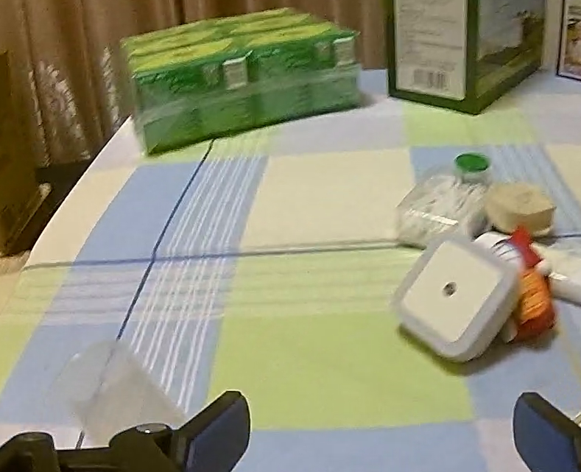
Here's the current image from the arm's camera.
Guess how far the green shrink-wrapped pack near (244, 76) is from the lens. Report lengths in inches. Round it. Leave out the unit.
23
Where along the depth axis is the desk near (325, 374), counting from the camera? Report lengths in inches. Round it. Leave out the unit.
12
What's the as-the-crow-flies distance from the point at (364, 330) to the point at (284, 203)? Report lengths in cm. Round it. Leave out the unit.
18
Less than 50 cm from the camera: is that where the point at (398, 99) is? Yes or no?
no
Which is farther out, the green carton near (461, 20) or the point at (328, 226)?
green carton near (461, 20)
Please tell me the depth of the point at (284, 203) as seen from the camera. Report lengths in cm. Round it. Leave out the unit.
49
